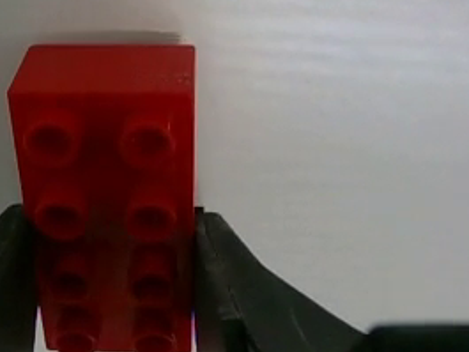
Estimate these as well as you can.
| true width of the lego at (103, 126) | 3.1 cm |
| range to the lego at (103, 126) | 11.9 cm |
